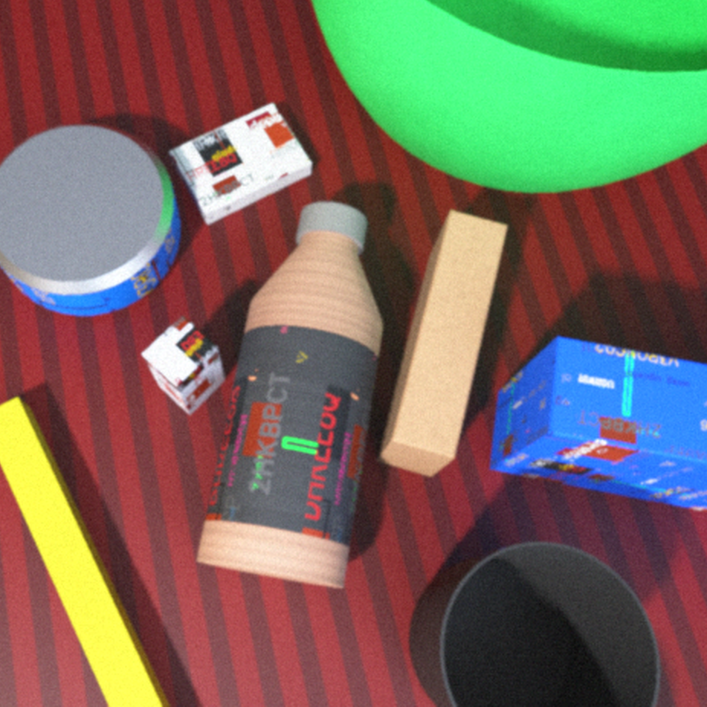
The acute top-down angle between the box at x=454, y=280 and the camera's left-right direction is 75 deg.
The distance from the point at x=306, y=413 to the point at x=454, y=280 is 8.5 cm.
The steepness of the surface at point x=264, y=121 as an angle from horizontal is 0 deg.
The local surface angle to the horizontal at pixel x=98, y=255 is 0 deg.
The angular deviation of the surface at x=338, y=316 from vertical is 72 deg.
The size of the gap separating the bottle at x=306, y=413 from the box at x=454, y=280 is 0.8 cm.
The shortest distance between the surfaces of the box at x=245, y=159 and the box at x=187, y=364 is 6.5 cm.
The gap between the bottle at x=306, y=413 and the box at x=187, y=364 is 0.7 cm.
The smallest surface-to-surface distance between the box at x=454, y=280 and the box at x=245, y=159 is 7.2 cm.
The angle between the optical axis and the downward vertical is 18 deg.
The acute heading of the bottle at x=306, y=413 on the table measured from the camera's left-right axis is 81 deg.
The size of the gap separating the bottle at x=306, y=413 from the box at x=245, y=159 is 3.2 cm.
